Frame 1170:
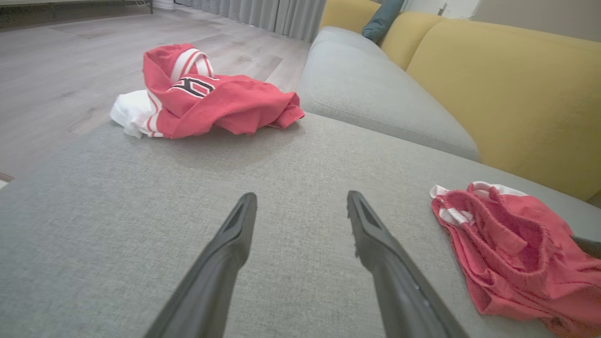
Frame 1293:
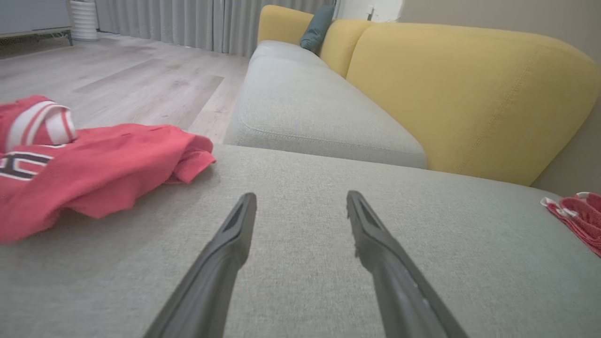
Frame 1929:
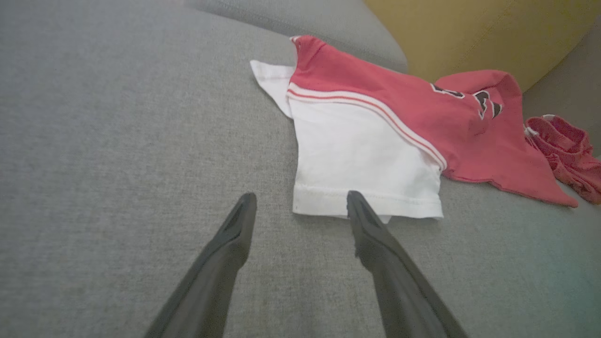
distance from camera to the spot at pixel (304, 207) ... 135 mm.
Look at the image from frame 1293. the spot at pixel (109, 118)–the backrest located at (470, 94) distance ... 1478 mm.
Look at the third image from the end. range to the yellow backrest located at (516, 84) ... 643 mm.
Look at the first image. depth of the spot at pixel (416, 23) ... 1537 mm.
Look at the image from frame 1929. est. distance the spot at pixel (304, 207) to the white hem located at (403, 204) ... 72 mm.
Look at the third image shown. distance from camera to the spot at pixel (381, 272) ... 72 mm.
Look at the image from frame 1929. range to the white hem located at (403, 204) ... 158 mm.
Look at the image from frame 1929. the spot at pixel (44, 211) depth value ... 99 mm.
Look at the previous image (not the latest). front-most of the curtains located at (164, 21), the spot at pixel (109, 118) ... The spot at pixel (109, 118).
